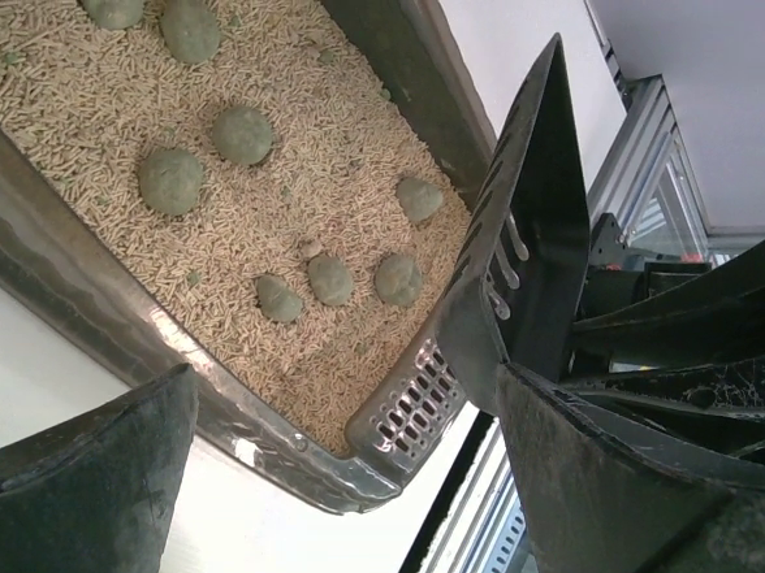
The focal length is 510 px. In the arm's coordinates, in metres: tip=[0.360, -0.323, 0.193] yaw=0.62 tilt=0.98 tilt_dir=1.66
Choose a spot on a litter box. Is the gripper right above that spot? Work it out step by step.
Litter box: at (0, 213)
Where the gripper would land: (168, 327)
Gap right in the image ~ -0.079 m
Gap up in the image ~ 0.051 m
Image right, in the arm's axes = (cos(yaw), sin(yaw)) = (cos(0.62), sin(0.62)) = (0.814, 0.581)
Image up, in the arm's axes = (-sin(yaw), cos(yaw)) = (-0.581, 0.814)
Move = gap right * image right + gap up * image up = -0.079 * (0.814, 0.581) + 0.051 * (-0.581, 0.814) = (-0.094, -0.004) m
Target = tip + move = (0.360, -0.323) + (-0.094, -0.004) = (0.266, -0.327) m
Length of the move = sqrt((-0.094)**2 + (-0.004)**2) = 0.094 m
Lined up (within 0.02 m)? 0.094 >= 0.02, so no
